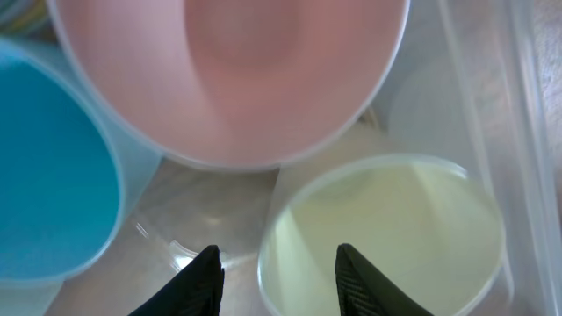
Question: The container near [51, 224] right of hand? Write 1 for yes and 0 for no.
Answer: 0

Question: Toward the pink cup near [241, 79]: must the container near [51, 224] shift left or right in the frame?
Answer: right

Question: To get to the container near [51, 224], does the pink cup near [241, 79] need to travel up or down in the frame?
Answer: down

